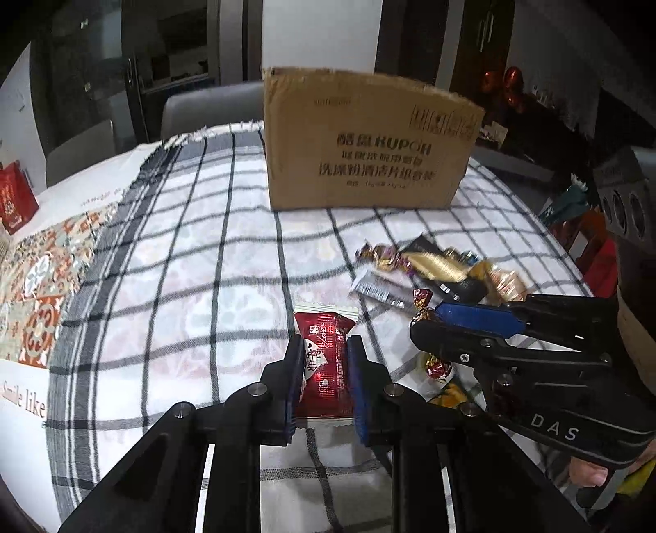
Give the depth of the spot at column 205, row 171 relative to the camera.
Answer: around 34.4 cm
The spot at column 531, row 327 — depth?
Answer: around 11.2 cm
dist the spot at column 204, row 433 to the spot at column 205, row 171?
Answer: around 38.9 cm
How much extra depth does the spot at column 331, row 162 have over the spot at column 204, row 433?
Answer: around 17.0 cm
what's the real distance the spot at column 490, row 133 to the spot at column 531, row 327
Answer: around 276.1 cm
